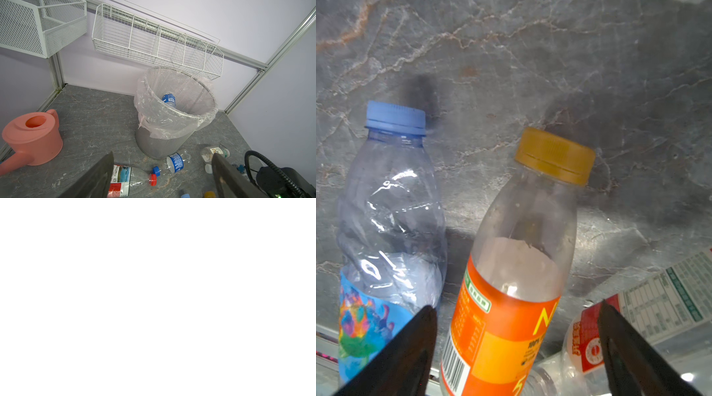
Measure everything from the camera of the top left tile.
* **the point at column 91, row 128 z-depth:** 18.5 inches
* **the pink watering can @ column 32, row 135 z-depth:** 11.2 inches
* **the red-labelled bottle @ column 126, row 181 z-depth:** 13.3 inches
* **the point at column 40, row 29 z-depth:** 9.2 inches
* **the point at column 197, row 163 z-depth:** 20.0 inches
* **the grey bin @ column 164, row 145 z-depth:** 15.4 inches
